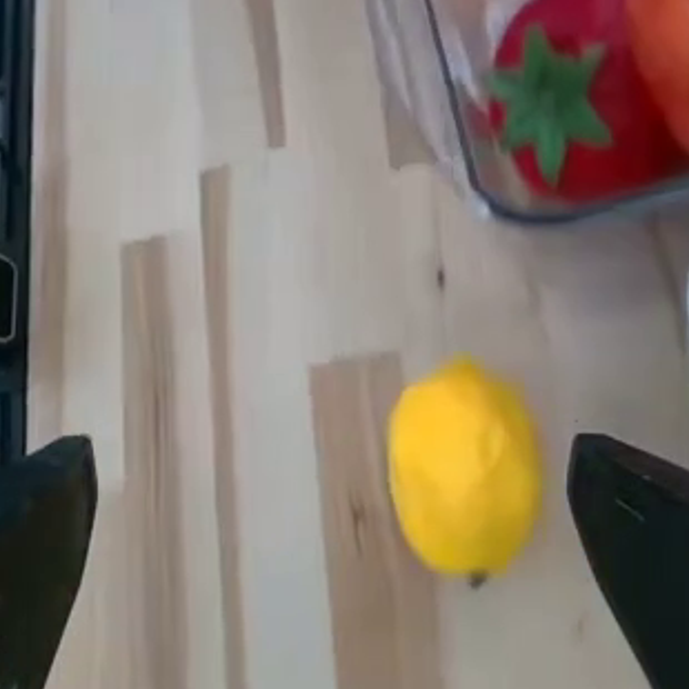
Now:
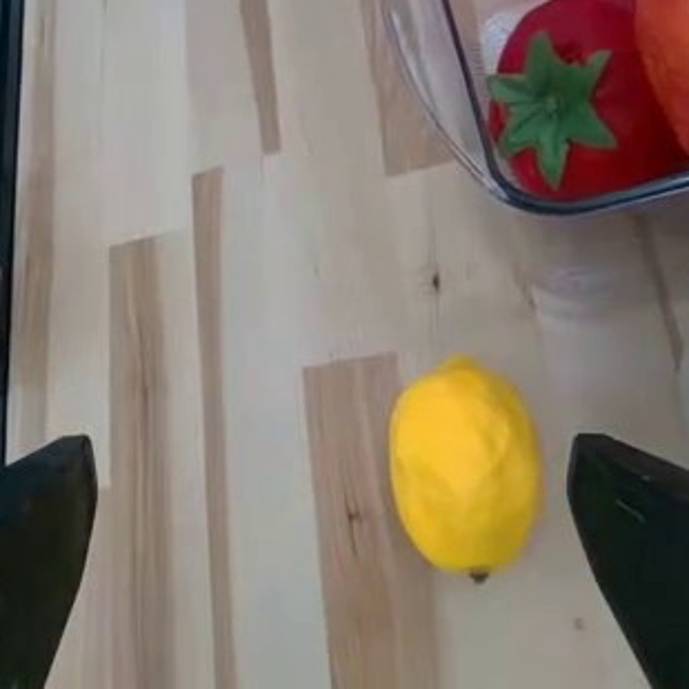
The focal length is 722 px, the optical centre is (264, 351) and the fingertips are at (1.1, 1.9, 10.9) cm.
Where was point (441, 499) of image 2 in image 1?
[438, 504]
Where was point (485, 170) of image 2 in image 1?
[466, 182]
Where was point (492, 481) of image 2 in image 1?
[488, 485]
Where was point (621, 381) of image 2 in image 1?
[628, 376]
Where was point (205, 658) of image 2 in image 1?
[216, 654]
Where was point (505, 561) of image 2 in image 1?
[503, 564]
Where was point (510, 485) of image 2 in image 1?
[507, 489]
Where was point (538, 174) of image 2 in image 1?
[537, 172]
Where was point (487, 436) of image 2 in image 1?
[483, 442]
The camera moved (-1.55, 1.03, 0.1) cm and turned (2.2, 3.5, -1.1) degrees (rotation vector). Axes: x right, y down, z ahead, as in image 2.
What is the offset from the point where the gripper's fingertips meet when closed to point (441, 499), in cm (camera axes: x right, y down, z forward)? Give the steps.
Same point in image 1: (438, 504)
Lens distortion: small
With the camera's turn undone = (438, 504) rotated by (-2.2, -3.5, 1.1) degrees = (390, 534)
Parallax in x = 390 − 441 = -51 px
Pixels from centre = 390 − 264 = 126 px
Depth = (focal length × move right − pixels from centre × move ahead) ÷ parallax = (722 × (-1.55) − 126 × 0.1) ÷ (-51) = (-1119.1 − 12.6) ÷ (-51) = -1131.7 ÷ (-51) = 22.2 cm
Right of the camera = (x − centre x) × depth ÷ focal length = (441 − 264) × 22.2 ÷ 722 = 5.4 cm
Down from the camera = (y − centre y) × depth ÷ focal length = (499 − 351) × 22.2 ÷ 722 = 4.6 cm
From the fingertips = (right, down, depth) − fingertips = (5.4, 4.6, 22.2) − (1.1, 1.9, 10.9) = (4.3, 2.7, 11.3) cm
Between the fingers? no
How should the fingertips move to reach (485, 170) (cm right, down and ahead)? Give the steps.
Same point in image 1: (466, 182)
Lens distortion: small
With the camera's turn undone = (466, 182) rotated by (-2.2, -3.5, 1.1) degrees = (421, 217)
Parallax in x = 421 − 485 = -64 px
Pixels from centre = 421 − 264 = 157 px
Depth = (focal length × move right − pixels from centre × move ahead) ÷ parallax = (722 × (-1.55) − 157 × 0.1) ÷ (-64) = (-1119.1 − 15.7) ÷ (-64) = -1134.8 ÷ (-64) = 17.7 cm
Right of the camera = (x − centre x) × depth ÷ focal length = (485 − 264) × 17.7 ÷ 722 = 5.4 cm
Down from the camera = (y − centre y) × depth ÷ focal length = (170 − 351) × 17.7 ÷ 722 = -4.4 cm
From the fingertips = (right, down, depth) − fingertips = (5.4, -4.4, 17.7) − (1.1, 1.9, 10.9) = (4.3, -6.3, 6.8) cm
Between the fingers? no
